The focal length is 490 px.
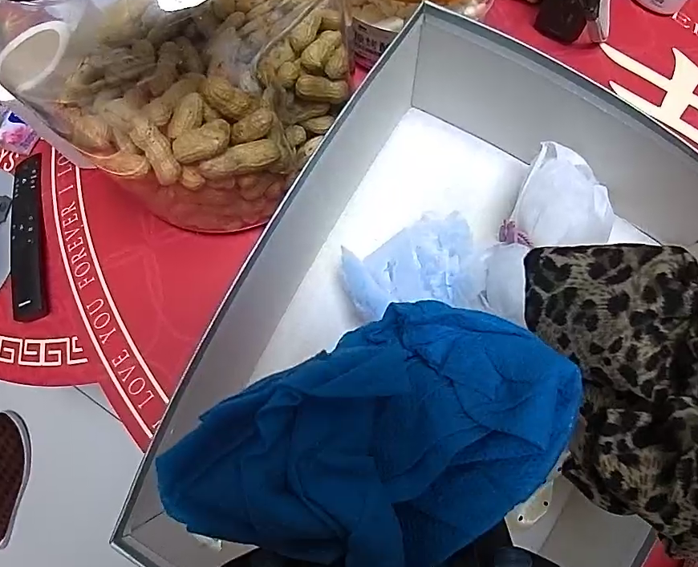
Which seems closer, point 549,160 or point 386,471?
point 386,471

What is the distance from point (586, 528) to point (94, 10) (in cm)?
30.5

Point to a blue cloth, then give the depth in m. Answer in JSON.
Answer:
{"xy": [385, 449], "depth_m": 0.079}

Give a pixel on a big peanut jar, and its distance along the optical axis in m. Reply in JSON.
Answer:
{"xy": [184, 56], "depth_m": 0.162}

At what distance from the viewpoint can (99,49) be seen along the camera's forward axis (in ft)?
0.442

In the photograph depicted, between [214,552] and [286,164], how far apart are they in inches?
7.67

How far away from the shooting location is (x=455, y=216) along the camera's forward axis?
0.251 metres

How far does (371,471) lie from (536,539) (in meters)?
0.231

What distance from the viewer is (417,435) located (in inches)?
3.12

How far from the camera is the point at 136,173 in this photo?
21.0 centimetres

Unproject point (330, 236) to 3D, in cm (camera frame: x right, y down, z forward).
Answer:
(-1.1, -2.8, 29.1)

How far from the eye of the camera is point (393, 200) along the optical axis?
0.962 ft

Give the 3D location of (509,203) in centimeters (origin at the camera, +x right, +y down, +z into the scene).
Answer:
(9.6, -5.0, 28.8)

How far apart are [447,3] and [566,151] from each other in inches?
4.19

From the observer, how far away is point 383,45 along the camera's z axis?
27.9 cm

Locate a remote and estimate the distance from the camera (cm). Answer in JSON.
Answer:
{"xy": [26, 249], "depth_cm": 37.2}

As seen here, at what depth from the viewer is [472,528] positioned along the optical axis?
0.242 feet

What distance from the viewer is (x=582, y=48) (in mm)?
314

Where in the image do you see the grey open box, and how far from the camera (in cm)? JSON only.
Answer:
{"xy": [265, 240], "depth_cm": 19.4}

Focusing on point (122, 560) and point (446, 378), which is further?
point (122, 560)

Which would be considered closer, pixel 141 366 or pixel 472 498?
pixel 472 498
